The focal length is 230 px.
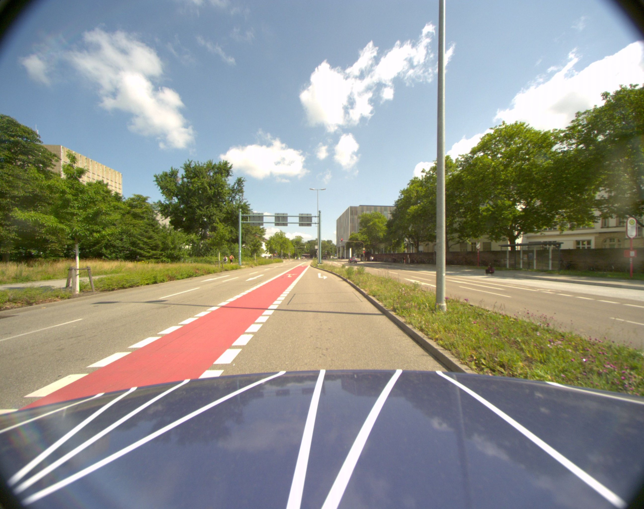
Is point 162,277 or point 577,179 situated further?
point 577,179

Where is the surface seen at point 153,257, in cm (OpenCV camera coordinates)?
(-2121, 2, 2818)

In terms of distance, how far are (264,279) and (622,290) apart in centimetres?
2007

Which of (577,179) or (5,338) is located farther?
(577,179)

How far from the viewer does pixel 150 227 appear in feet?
93.8

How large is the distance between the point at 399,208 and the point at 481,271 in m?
27.4

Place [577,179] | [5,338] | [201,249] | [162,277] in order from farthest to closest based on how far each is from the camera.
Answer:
1. [201,249]
2. [577,179]
3. [162,277]
4. [5,338]

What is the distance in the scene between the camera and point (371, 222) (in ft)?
225

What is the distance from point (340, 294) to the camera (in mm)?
9664

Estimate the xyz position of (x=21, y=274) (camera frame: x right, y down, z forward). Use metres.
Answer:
(-16.74, 0.98, 12.55)

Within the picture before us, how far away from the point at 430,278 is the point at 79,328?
17794 millimetres

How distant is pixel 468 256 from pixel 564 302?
29.6 m

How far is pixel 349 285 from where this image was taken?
1248cm

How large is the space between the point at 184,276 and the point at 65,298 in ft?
24.5

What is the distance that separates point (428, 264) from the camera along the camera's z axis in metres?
37.9

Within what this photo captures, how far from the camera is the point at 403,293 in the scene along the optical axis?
7.94 metres

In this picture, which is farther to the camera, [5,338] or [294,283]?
[294,283]

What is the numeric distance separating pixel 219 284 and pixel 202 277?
5.34m

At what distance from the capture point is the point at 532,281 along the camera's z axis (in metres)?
15.4

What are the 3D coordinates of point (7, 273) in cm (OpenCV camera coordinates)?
(-1821, 92, 1305)

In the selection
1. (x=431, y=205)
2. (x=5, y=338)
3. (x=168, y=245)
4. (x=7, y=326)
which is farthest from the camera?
(x=431, y=205)

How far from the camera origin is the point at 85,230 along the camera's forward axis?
9415 millimetres

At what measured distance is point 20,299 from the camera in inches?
303
